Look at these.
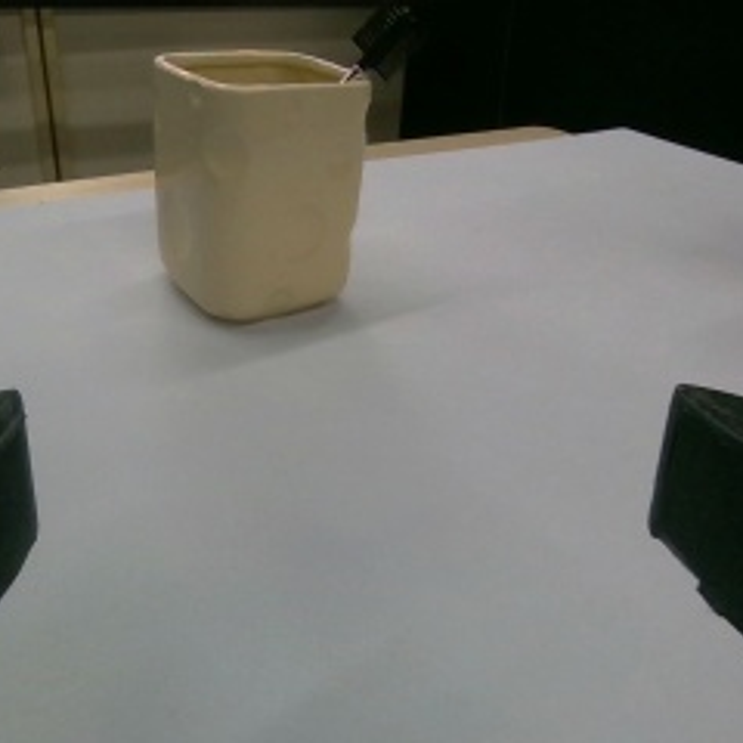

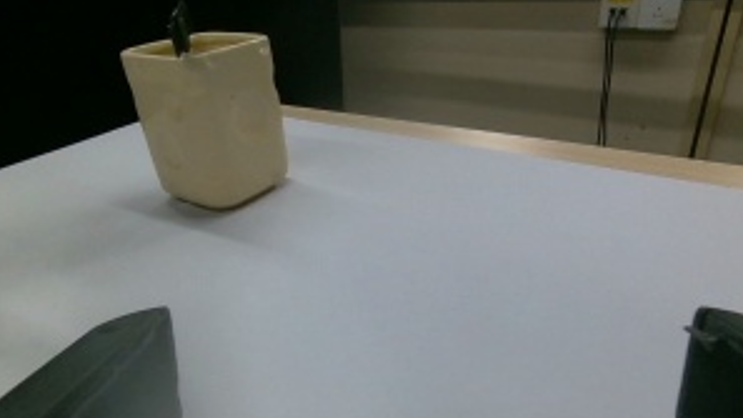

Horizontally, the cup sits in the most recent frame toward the left.
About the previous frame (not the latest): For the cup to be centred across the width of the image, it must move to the right.
